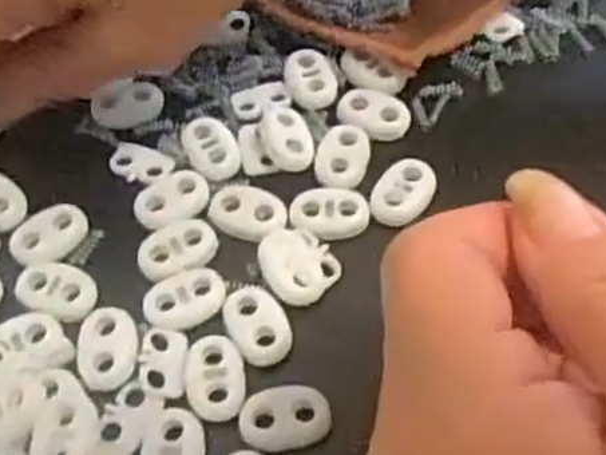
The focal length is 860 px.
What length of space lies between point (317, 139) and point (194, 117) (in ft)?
0.129

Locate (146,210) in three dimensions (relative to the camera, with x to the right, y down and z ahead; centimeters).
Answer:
(-4.5, -0.5, 24.7)

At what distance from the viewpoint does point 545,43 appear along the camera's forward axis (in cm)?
28.1

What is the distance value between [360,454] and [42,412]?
0.262 feet

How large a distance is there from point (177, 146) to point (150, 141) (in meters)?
0.010

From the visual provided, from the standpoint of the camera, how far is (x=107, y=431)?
0.710 feet

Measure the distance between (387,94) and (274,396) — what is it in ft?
0.340

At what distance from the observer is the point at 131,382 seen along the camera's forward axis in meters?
0.222

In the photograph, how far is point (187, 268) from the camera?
23.7 cm

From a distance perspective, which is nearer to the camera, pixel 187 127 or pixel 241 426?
pixel 241 426

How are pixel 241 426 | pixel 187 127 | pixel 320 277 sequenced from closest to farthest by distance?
pixel 241 426, pixel 320 277, pixel 187 127

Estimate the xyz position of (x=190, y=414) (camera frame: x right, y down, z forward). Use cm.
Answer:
(-2.8, 4.7, 21.5)

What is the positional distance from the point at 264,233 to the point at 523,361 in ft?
0.348

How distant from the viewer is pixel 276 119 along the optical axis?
10.15 inches

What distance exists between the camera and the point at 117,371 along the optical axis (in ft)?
0.724

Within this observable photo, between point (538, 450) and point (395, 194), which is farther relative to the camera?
point (395, 194)

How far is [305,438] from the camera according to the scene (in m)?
0.212

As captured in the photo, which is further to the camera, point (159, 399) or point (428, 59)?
point (428, 59)

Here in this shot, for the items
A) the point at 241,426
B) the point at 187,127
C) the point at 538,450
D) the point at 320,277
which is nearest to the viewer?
the point at 538,450

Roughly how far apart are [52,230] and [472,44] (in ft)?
0.472

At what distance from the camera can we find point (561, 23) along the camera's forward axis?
0.930 feet

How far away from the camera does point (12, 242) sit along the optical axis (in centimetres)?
24.3

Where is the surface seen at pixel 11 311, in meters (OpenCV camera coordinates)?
(-0.079, 0.023, 0.234)
